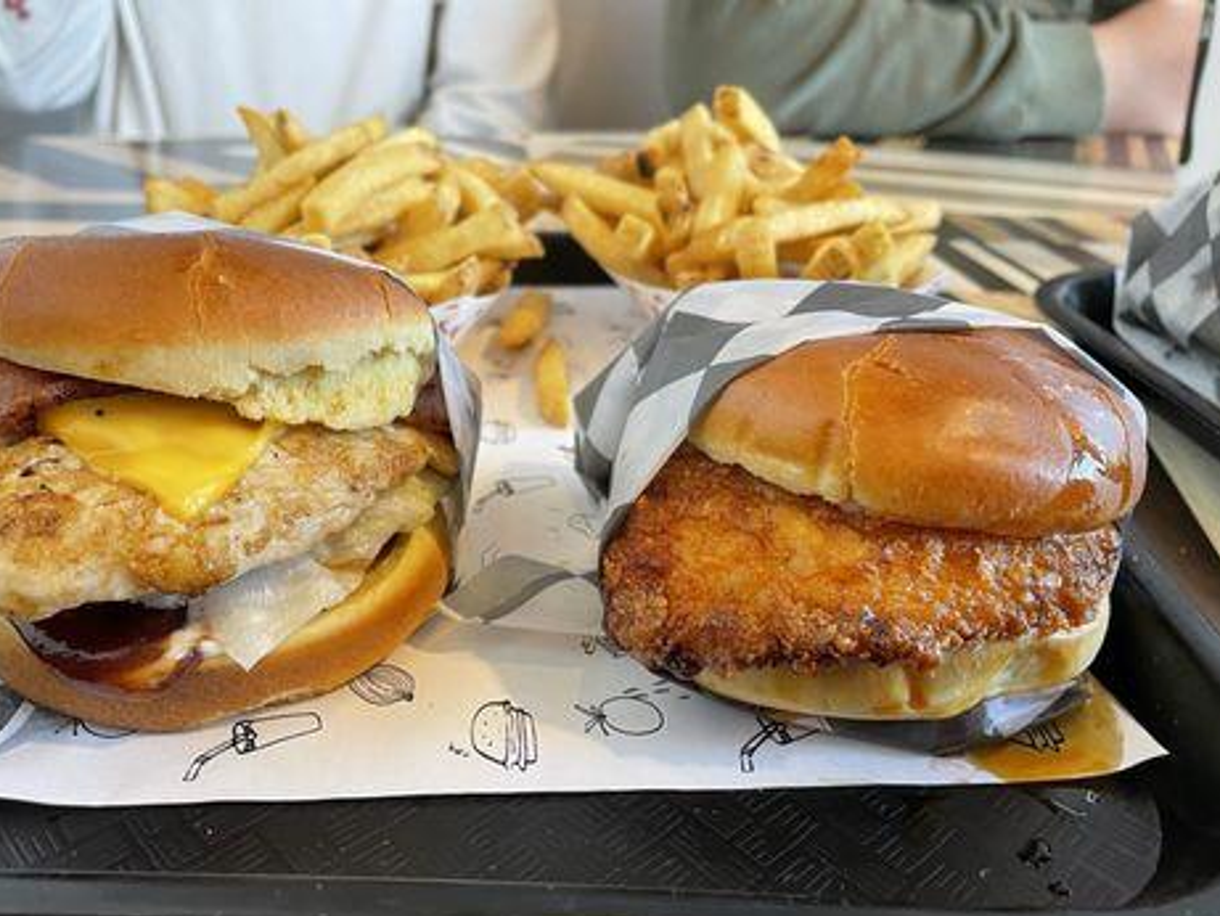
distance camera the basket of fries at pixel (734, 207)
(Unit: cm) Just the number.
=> 57.5
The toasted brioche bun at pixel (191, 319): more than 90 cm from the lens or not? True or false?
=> False.
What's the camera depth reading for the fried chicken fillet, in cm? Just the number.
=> 38.1
